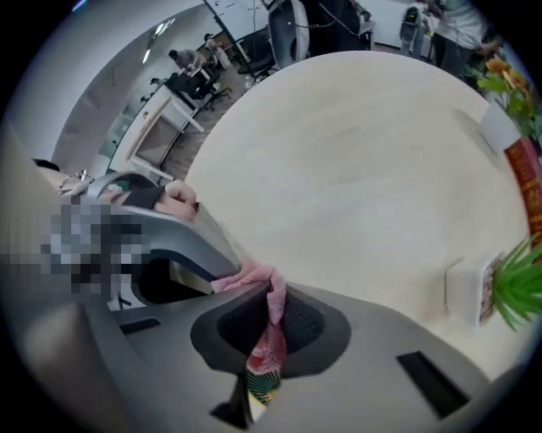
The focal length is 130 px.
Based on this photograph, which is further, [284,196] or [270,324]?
[284,196]

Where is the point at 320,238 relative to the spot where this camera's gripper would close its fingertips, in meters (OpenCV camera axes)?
(0.047, -0.036, 0.001)

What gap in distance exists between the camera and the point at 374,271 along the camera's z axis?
3.36 inches

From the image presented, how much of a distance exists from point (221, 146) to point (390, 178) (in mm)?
239

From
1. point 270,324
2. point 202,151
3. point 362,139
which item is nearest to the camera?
point 270,324

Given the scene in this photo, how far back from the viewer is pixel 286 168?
13.7 centimetres

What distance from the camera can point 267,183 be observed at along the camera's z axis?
0.463ft

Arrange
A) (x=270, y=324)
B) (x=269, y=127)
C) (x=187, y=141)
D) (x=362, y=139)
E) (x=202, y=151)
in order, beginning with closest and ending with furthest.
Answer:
1. (x=270, y=324)
2. (x=362, y=139)
3. (x=269, y=127)
4. (x=202, y=151)
5. (x=187, y=141)

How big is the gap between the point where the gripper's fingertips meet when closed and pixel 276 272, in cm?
1.3

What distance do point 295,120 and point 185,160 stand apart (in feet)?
7.06

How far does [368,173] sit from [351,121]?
79mm

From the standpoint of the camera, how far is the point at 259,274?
11.4 cm

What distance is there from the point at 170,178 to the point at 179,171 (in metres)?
0.21

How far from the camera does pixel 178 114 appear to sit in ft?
5.99

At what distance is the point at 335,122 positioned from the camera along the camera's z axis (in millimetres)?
128

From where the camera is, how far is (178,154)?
182.1 cm

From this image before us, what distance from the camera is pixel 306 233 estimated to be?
0.11 metres

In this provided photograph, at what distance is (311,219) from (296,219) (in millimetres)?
13

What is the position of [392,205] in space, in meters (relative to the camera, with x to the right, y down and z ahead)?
(0.106, -0.013, 0.090)

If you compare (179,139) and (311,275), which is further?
(179,139)

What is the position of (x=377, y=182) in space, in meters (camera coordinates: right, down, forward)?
(0.097, -0.035, 0.099)

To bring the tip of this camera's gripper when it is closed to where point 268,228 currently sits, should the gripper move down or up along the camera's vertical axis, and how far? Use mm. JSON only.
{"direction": "up", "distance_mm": 43}

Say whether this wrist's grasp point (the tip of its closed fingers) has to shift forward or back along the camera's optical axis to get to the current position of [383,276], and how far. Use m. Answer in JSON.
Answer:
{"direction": "back", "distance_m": 0.025}

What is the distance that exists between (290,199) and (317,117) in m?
0.12

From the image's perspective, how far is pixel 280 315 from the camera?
0.290 feet

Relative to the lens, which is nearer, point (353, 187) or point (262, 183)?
point (353, 187)

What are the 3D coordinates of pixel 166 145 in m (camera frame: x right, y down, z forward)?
(-2.334, -1.612, 2.063)
